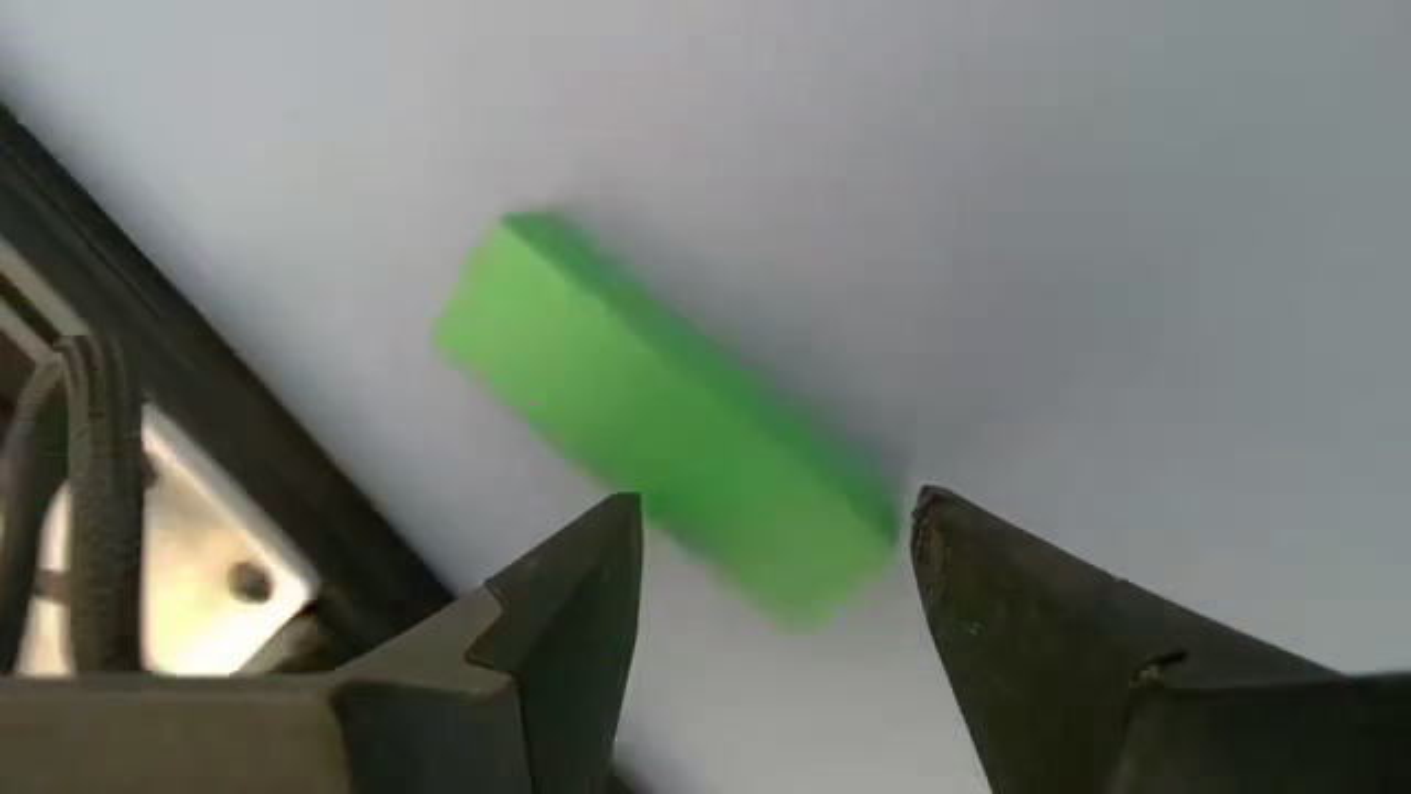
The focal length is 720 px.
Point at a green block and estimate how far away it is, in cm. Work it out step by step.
Position in the image: (596, 362)
Edges: (471, 257), (856, 581)
Span in the image = √((856 − 471)² + (581 − 257)²) = 503 px
Real span ≈ 7.3 cm
Depth = focal length × real span / span in the image = 720 × 7.3 / 503 = 10.4 cm
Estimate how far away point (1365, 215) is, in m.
0.080
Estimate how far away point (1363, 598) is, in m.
0.095
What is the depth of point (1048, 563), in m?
0.077
